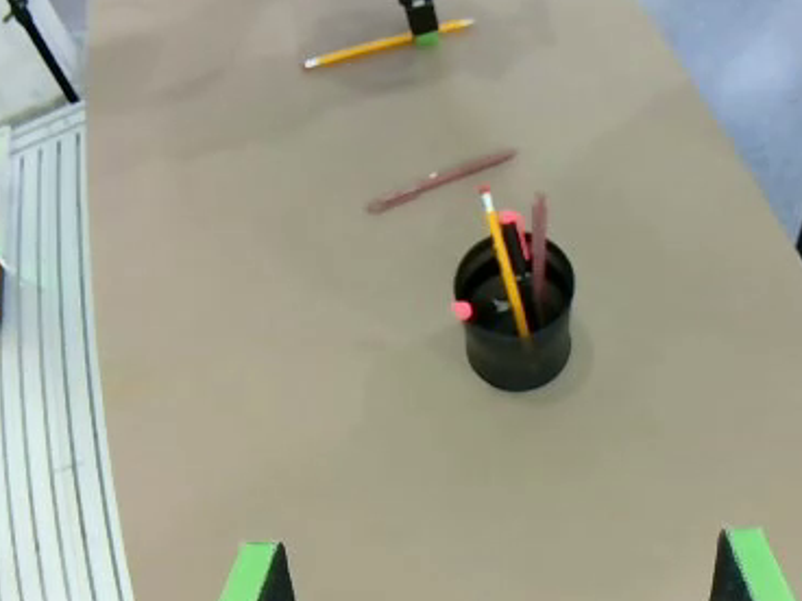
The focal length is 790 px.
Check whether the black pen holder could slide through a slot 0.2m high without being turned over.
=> Yes.
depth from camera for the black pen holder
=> 0.545m.
